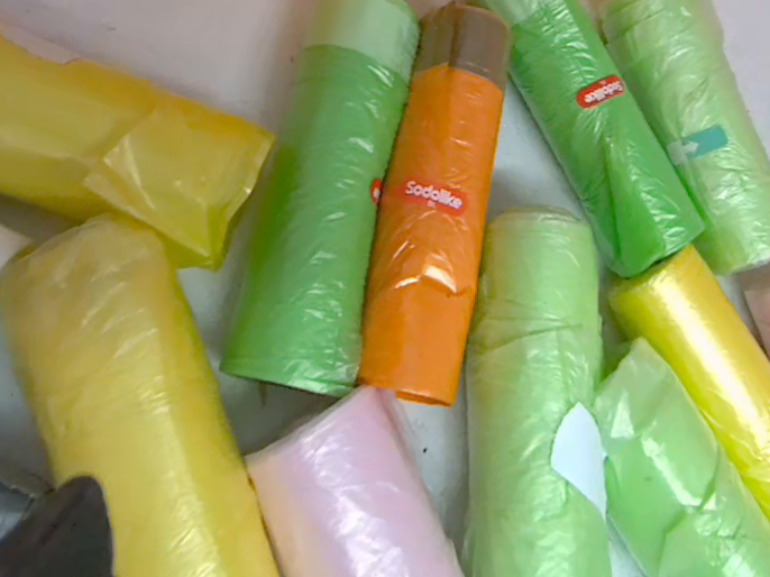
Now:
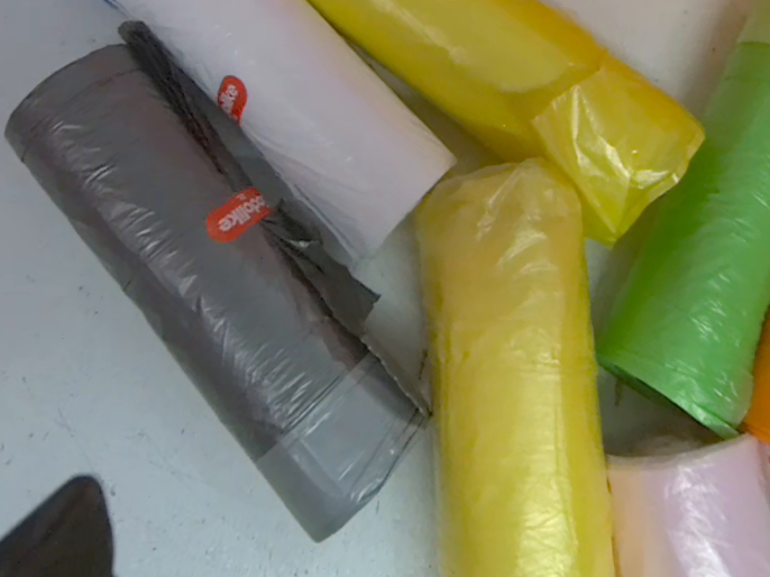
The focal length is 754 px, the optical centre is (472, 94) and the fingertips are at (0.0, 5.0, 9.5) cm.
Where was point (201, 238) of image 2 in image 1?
out of view
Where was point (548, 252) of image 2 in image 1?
[132, 297]
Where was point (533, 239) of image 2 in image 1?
[115, 291]
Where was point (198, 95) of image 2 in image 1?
out of view
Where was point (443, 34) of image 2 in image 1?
out of view
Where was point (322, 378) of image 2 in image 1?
out of view
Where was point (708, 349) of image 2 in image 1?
[313, 328]
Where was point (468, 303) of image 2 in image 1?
[59, 374]
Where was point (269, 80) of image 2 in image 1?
out of view
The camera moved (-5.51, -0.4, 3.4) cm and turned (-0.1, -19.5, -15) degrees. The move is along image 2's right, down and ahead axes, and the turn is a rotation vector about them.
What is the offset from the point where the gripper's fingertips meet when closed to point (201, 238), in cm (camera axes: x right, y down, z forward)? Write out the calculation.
Match in image 1: out of view, so can't triangulate
Depth: about 21.5 cm
Right of the camera: about -7.8 cm
Down from the camera: about 3.9 cm
From the fingertips = (right, down, depth) - fingertips = (-7.8, 3.9, 21.5) - (0.0, 5.0, 9.5) = (-7.8, -1.1, 12.0) cm
Is that point where the fingertips would close? no
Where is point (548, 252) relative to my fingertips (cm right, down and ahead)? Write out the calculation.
Match in image 1: (132, 297)
Lens distortion: small
Without the rotation = (132, 297) rotated by (0.1, 19.5, 15) degrees = (371, 222)
Shift in x = 371 - 548 = -177 px
Pixels from centre = 371 - 472 = -101 px
Depth = (focal length * move right - pixels from centre * move ahead) / shift = (754 * (-5.51) - (-101) * 3.4) / (-177) = (-4154.54 - (-343.4)) / (-177) = -3811.14 / (-177) = 21.5 cm
Right of the camera: about 2.2 cm
Down from the camera: about 4.2 cm
From the fingertips = (right, down, depth) - fingertips = (2.2, 4.2, 21.5) - (0.0, 5.0, 9.5) = (2.2, -0.8, 12.0) cm
Is that point where the fingertips would close? no
